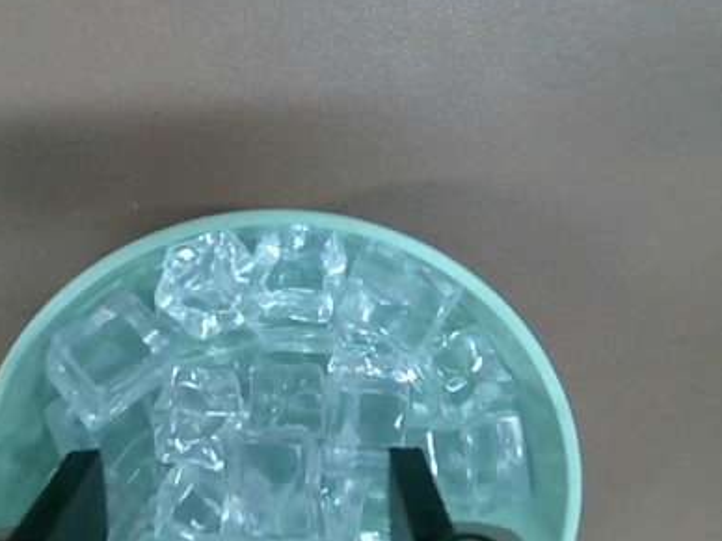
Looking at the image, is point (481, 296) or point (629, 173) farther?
point (629, 173)

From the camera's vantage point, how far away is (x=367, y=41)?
18.9 cm

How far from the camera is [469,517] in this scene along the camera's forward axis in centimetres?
18.6

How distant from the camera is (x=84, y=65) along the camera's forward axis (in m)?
0.181

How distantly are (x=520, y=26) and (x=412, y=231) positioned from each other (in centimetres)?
6.2

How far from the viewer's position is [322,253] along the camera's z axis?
159 millimetres

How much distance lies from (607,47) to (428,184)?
60 millimetres

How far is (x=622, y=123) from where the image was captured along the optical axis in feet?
0.665

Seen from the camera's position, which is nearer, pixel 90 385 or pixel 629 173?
pixel 90 385

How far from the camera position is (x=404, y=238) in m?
0.153

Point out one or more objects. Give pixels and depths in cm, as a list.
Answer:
- ice (289,402): 17.6 cm
- pale green dish (21,383): 15.4 cm

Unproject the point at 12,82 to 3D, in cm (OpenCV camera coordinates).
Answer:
(-9.2, -5.0, 18.0)

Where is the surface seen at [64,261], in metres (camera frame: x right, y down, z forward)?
(-0.083, -0.002, 0.195)

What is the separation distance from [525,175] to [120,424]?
12.5cm

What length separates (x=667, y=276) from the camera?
216mm

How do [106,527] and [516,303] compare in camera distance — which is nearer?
[106,527]

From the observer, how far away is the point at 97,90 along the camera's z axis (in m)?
0.183

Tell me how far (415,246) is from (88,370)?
7.9cm
